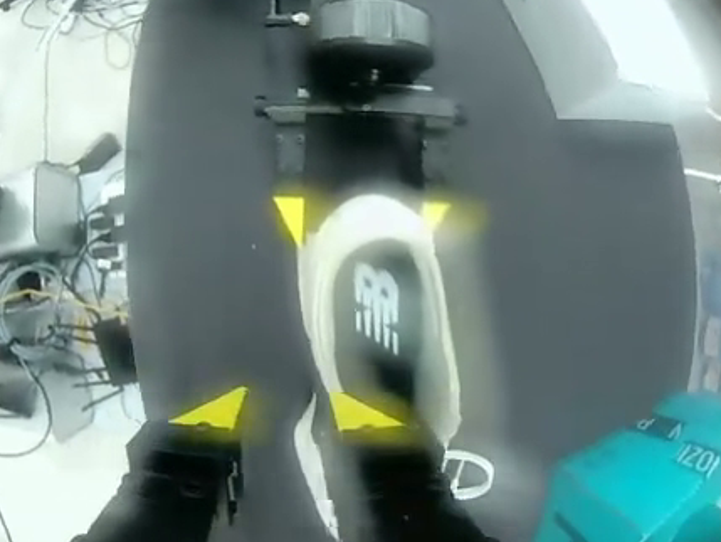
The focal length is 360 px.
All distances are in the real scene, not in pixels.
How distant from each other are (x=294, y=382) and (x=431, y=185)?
0.177 metres

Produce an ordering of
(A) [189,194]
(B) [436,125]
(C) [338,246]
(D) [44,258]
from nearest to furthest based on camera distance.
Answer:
1. (C) [338,246]
2. (B) [436,125]
3. (A) [189,194]
4. (D) [44,258]

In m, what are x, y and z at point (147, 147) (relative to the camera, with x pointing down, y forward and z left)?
(-0.105, 0.246, 0.175)

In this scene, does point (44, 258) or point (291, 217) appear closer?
point (291, 217)

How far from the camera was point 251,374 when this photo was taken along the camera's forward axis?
0.851 feet

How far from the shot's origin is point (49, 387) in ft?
2.001

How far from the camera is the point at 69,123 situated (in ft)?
2.867

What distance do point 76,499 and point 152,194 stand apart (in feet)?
5.235

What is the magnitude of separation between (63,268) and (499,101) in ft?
3.643

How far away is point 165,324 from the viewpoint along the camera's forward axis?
0.249m

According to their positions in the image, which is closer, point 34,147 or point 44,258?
point 44,258

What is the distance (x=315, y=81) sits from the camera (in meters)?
0.215

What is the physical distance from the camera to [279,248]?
26.2 cm

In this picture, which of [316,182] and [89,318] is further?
[89,318]

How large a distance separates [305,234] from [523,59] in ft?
0.963

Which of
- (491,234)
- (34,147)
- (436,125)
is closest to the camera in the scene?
(436,125)

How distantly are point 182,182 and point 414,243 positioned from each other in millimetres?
192

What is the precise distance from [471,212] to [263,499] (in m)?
0.305

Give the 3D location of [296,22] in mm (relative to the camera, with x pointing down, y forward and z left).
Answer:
(-172, 200, 36)

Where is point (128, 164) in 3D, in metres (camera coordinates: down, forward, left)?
(-0.091, 0.243, 0.192)

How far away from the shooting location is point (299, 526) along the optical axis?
0.267m

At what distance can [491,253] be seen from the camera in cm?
28.7

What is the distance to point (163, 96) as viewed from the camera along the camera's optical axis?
0.247 m
